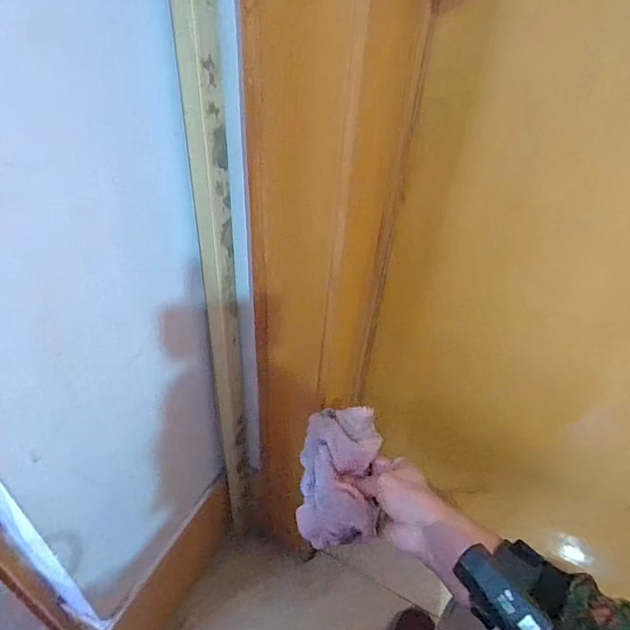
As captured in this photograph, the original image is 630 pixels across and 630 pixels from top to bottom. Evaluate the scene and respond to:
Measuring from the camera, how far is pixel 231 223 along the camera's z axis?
0.44 meters

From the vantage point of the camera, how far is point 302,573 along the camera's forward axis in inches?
33.55

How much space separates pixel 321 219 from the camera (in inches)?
15.02

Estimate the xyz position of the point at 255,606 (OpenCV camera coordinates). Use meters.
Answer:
(-0.109, 0.531, 0.820)

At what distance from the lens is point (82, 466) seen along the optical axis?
42.8 centimetres

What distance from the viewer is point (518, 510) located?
72.3 centimetres

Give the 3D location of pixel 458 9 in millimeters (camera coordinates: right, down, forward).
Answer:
(118, -253, 356)

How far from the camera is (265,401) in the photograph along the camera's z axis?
0.59m

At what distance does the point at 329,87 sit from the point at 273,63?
0.154 feet

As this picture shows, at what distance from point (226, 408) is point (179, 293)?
0.693ft

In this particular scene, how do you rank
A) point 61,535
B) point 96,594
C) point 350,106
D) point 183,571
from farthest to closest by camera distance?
point 183,571, point 96,594, point 61,535, point 350,106

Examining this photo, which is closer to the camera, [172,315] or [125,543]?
[172,315]

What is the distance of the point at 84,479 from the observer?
1.438ft

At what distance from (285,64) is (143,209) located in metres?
0.17

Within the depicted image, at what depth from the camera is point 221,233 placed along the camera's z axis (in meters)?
0.43

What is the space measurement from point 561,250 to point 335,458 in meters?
0.31

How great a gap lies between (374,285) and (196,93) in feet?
1.00

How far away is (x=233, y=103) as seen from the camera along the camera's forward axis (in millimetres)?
366

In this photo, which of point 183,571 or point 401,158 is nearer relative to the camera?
point 401,158

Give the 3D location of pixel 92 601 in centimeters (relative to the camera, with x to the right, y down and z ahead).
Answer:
(-26.7, 34.2, 53.1)

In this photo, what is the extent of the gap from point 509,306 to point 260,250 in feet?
1.02

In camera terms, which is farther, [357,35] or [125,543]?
[125,543]

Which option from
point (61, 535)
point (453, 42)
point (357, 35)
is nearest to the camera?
point (357, 35)
